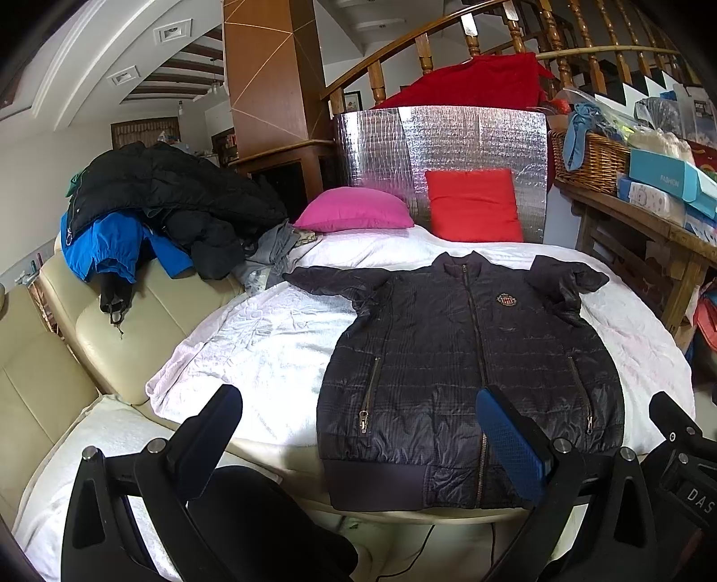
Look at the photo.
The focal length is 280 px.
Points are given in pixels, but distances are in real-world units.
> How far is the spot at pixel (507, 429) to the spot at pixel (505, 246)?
981 millimetres
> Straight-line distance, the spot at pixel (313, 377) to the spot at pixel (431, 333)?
223 millimetres
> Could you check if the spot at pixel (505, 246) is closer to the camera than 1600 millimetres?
yes
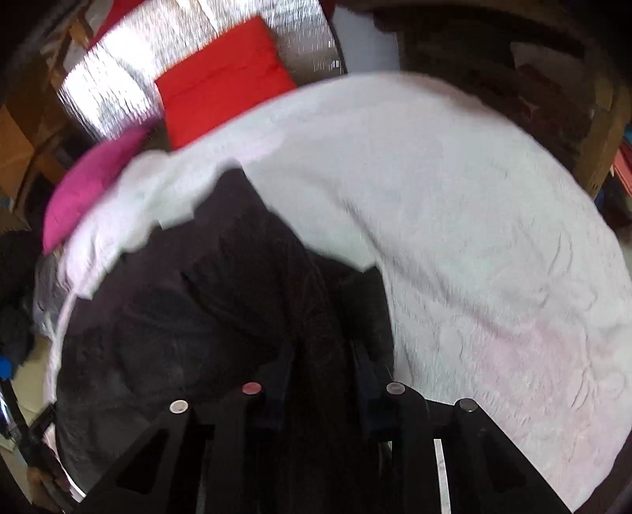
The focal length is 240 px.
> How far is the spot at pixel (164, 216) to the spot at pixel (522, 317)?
433 millimetres
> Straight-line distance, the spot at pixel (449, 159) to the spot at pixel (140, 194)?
574 millimetres
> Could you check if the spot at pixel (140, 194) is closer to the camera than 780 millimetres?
yes
